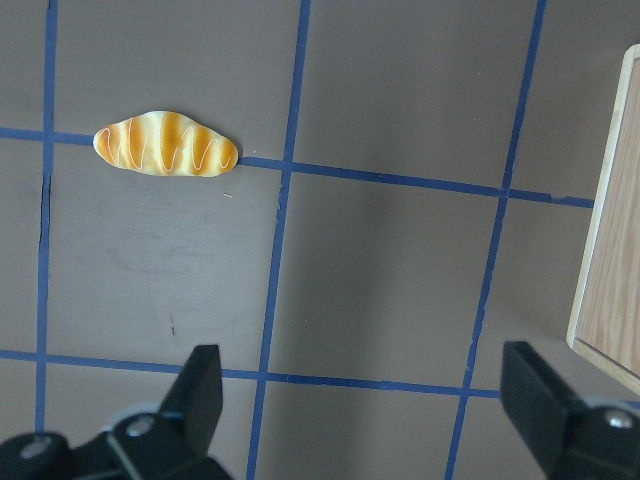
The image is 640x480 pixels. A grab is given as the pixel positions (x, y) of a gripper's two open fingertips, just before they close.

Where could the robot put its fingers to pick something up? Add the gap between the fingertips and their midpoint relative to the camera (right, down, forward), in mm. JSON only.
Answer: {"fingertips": [[168, 101], [171, 186]], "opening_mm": 80, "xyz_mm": [-154, -91, 454]}

